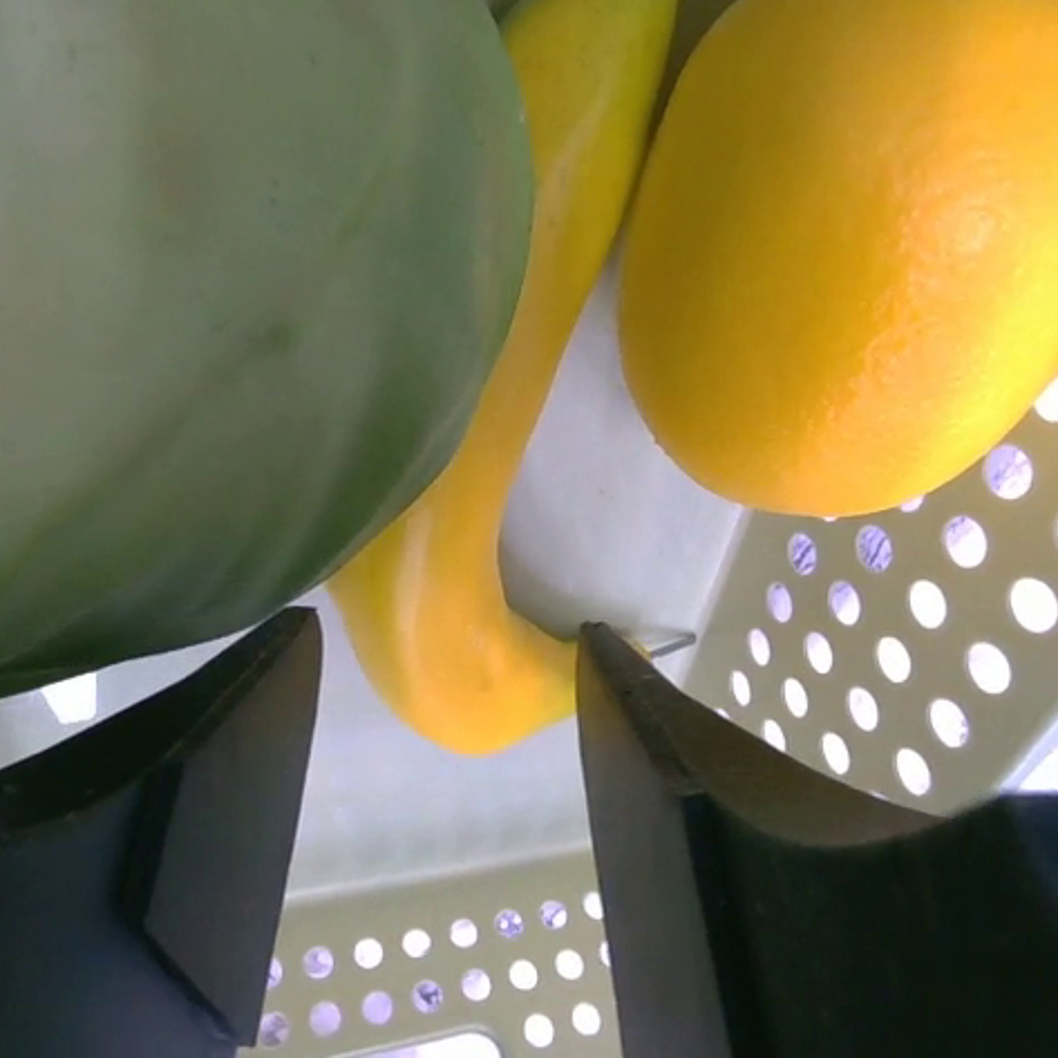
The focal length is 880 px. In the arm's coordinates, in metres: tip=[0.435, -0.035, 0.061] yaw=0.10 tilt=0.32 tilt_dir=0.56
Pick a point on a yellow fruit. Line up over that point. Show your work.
Yellow fruit: at (898, 186)
Spot straight below the gripper: (434, 625)
Offset right in the image ≈ 0.046 m
Offset up in the image ≈ 0.080 m
Image right, in the arm's axes = (cos(yaw), sin(yaw)) = (cos(0.10), sin(0.10)) = (0.995, 0.100)
Image up, in the arm's axes = (-sin(yaw), cos(yaw)) = (-0.100, 0.995)
Move = offset right × image right + offset up × image up = 0.046 × (0.995, 0.100) + 0.080 × (-0.100, 0.995) = (0.038, 0.084) m
Goal = tip + move = (0.435, -0.035) + (0.038, 0.084) = (0.473, 0.049) m
Distance to move = √(0.038² + 0.084²) = 0.092 m
Already lined up (within 0.02 m)? 0.092 ≥ 0.02, so no
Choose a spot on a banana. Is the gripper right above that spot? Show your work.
Banana: at (464, 667)
Spot straight below the gripper: (434, 625)
Offset right in the image ≈ 0.005 m
Offset up in the image ≈ -0.016 m
Image right, in the arm's axes = (cos(yaw), sin(yaw)) = (cos(0.10), sin(0.10)) = (0.995, 0.100)
Image up, in the arm's axes = (-sin(yaw), cos(yaw)) = (-0.100, 0.995)
Move = offset right × image right + offset up × image up = 0.005 × (0.995, 0.100) + (-0.016) × (-0.100, 0.995) = (0.007, -0.015) m
Goal = tip + move = (0.435, -0.035) + (0.007, -0.015) = (0.442, -0.050) m
Distance to move = √(0.007² + (-0.015)²) = 0.017 m
Lined up (within 0.02 m)? 0.017 < 0.02, so yes
